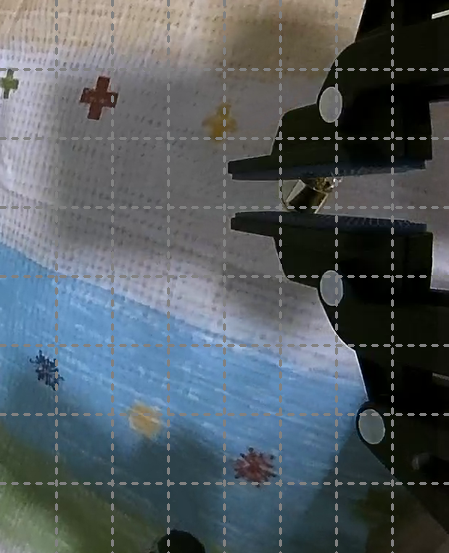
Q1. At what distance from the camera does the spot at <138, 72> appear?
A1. Close to 0.176 metres.

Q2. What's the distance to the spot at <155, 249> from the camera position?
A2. It's about 0.190 metres away.

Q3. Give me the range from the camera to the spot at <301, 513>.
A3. I'd say 0.191 metres.

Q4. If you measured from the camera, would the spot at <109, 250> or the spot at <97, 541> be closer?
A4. the spot at <109, 250>

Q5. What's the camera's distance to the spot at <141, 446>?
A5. It's about 0.211 metres away.

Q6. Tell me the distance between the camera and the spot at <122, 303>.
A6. Its depth is about 0.199 metres.

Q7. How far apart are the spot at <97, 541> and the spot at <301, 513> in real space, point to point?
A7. Somewhere around 0.124 metres.

